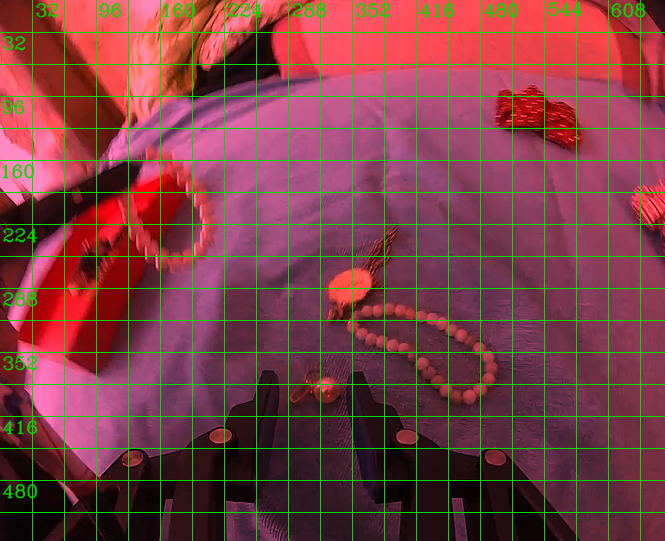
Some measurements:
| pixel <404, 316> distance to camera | 144 mm. |
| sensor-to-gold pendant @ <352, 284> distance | 162 mm. |
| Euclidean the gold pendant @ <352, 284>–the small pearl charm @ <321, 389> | 62 mm. |
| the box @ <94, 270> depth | 268 mm. |
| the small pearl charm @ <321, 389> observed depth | 122 mm. |
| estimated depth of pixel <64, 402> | 169 mm. |
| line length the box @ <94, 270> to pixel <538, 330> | 412 mm. |
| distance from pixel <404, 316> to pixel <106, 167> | 176 mm. |
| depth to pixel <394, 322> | 144 mm. |
